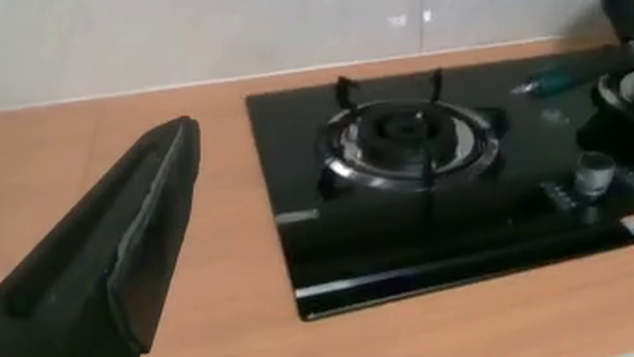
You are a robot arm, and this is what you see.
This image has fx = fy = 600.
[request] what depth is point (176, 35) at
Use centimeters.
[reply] 89.1 cm
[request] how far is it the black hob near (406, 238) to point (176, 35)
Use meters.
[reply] 0.506 m
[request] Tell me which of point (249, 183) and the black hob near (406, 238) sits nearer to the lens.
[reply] the black hob near (406, 238)
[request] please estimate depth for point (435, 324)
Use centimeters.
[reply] 49.2 cm
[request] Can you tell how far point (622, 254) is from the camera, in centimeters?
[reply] 53.0 cm
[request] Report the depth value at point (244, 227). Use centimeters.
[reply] 59.8 cm
